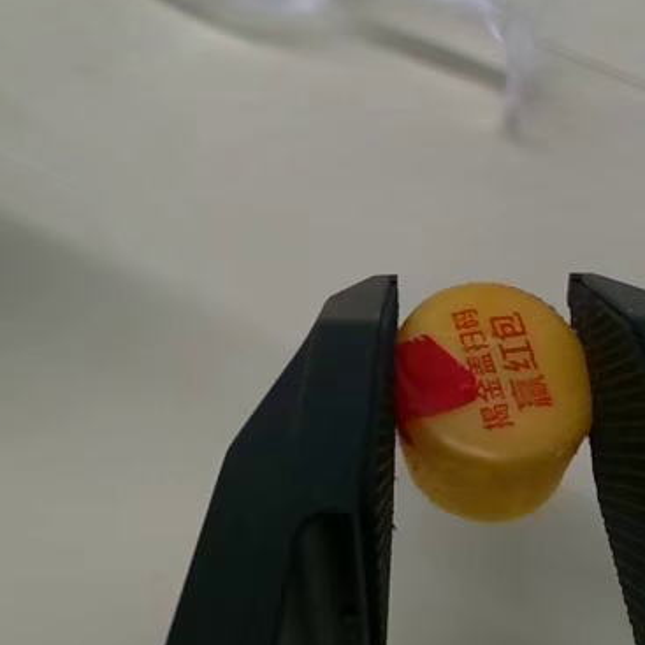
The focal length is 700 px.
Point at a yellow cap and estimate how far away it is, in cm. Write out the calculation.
Pixel: (494, 382)
Edge pixels: (493, 285), (493, 521)
Size in pixels = 521 - 285 = 236 px
Real size ≈ 3.0 cm
Depth = focal length × real size / size in pixels = 700 × 3.0 / 236 = 8.9 cm
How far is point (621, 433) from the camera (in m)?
0.08
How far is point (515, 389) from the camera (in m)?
0.08
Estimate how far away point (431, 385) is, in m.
0.08
